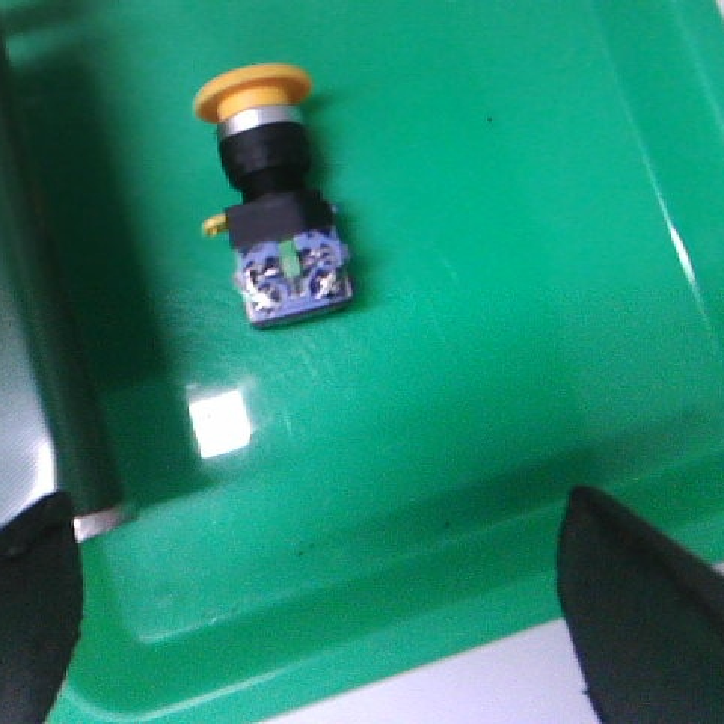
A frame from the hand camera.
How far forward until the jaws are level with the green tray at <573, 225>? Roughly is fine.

6 inches.

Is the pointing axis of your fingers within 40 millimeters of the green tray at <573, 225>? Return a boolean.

False

